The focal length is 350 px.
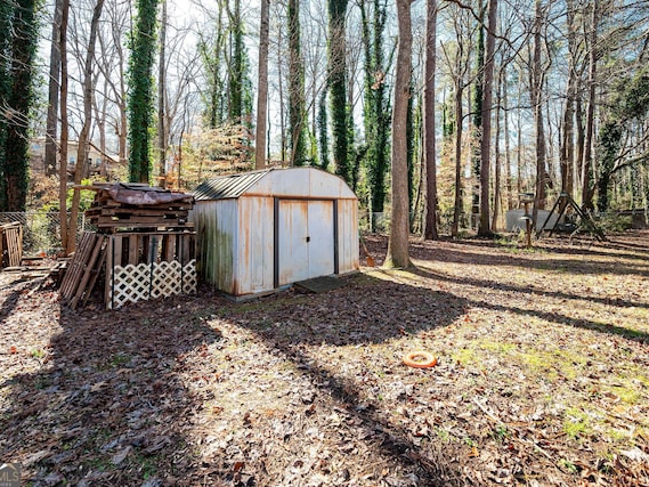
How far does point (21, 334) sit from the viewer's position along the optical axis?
4.82 meters

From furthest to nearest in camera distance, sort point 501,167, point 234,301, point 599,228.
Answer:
point 501,167
point 599,228
point 234,301

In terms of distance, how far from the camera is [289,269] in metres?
7.64

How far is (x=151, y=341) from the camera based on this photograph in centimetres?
471

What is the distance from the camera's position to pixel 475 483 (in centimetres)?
225

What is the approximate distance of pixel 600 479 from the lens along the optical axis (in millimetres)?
2283

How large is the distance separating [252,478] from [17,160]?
15.4m

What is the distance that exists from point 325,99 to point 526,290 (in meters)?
19.5

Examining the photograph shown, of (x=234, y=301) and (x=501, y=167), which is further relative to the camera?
(x=501, y=167)

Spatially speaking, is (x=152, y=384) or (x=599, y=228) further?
(x=599, y=228)

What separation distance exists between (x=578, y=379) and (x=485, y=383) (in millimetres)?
952

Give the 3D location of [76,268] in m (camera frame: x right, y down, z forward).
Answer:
(-4.61, 0.47, 6.43)

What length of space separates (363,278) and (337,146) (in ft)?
50.1

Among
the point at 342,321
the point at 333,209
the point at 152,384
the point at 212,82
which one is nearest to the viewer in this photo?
the point at 152,384

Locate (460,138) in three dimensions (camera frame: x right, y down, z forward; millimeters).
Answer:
(6225, -4838, 16589)

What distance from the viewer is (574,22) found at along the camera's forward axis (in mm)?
11279

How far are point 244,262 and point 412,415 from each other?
4.59m

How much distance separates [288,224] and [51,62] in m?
17.3

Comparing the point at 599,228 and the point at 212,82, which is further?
the point at 212,82

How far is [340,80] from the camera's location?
2083cm

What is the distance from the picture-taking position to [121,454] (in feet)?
8.17

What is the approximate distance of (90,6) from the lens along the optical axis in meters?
16.0

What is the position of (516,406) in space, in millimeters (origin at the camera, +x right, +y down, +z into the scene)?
(1619, 1383, 3069)
